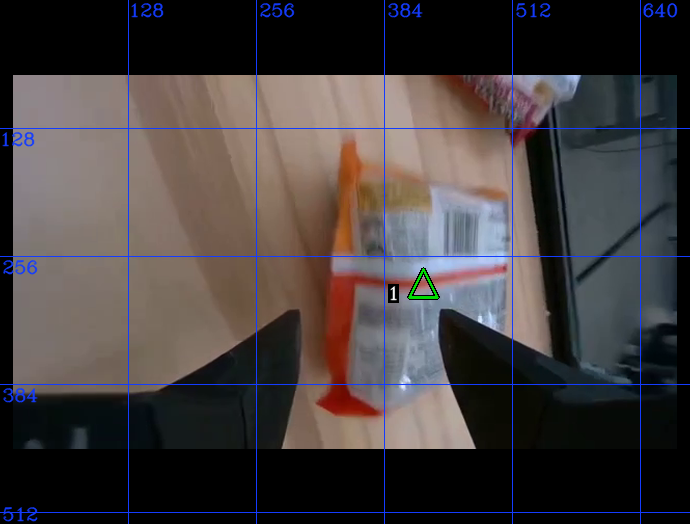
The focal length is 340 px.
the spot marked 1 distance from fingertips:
0.040 m
